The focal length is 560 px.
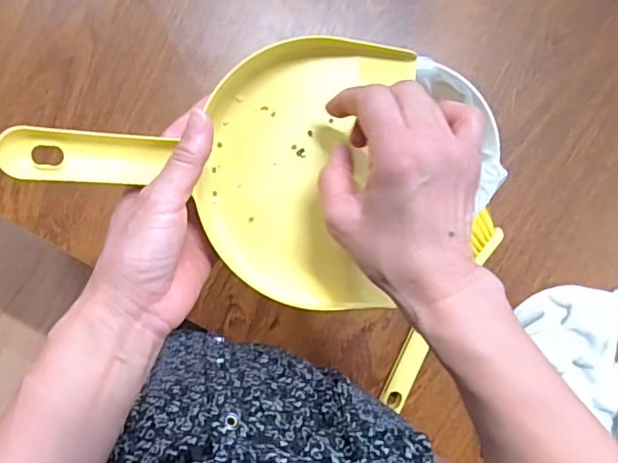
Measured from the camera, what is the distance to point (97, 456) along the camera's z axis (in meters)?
0.297

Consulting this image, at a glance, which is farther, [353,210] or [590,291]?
[590,291]

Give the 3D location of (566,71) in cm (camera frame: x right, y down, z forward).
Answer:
(27.8, -17.3, 61.1)

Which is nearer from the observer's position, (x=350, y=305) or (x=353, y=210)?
(x=353, y=210)

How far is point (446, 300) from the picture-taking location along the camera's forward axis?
1.014ft

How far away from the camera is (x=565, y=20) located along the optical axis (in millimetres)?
613

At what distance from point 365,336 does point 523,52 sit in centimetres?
34.8

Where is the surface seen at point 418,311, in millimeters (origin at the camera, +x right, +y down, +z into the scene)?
(61, 45, 314)

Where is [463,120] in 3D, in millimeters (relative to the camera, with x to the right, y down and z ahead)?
(94, -67, 342)

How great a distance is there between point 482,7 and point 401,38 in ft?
0.308

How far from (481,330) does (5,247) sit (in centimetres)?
119.8

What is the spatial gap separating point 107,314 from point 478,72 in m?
0.468

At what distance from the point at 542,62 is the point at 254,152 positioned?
38.7 centimetres

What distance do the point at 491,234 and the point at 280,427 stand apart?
1.069 ft

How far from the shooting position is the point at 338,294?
39.0 centimetres

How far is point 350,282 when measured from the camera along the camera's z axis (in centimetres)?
39.4

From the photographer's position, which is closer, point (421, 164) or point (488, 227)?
point (421, 164)

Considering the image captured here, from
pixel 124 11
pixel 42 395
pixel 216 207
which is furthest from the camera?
pixel 124 11

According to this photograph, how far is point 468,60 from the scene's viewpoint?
596 millimetres

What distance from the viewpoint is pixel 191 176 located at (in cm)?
31.9

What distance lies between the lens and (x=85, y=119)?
0.553 meters

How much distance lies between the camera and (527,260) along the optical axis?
1.977ft

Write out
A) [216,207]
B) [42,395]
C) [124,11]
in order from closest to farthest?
[42,395], [216,207], [124,11]
